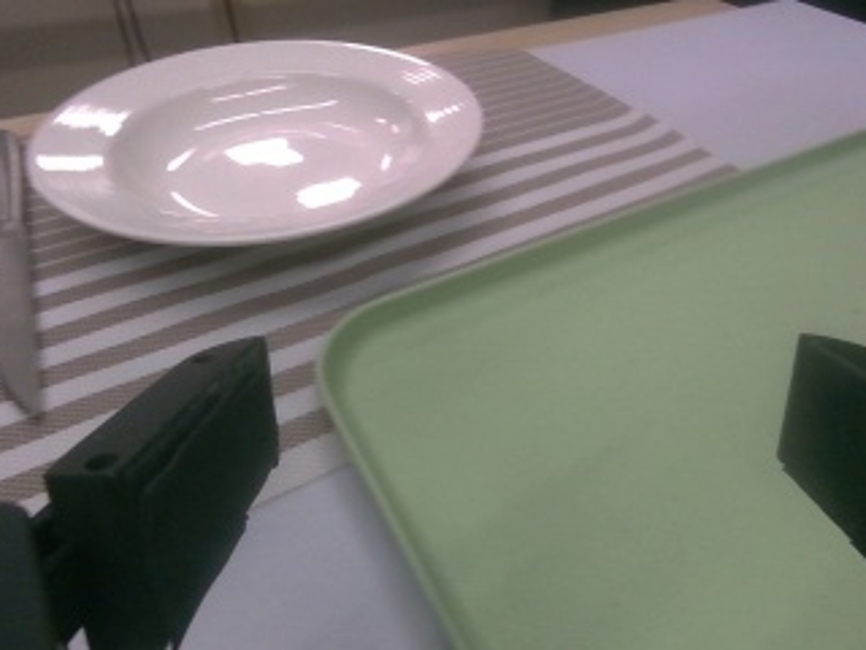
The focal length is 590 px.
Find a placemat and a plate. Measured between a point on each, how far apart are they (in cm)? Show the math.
Placemat: at (577, 155), depth ≈ 33.9 cm
Plate: at (253, 142), depth ≈ 32.9 cm
Gap across the image ≈ 18.4 cm
Depth gap = 33.9 − 32.9 = 1.0 cm
Straight-line distance = √(gap across the image² + depth gap²) = √(18.4² + 1.0²) = 18.4 cm
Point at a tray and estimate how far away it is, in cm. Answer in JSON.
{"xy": [553, 388], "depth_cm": 21.3}
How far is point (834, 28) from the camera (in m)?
0.53
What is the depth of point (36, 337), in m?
0.23
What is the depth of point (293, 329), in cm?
23.4
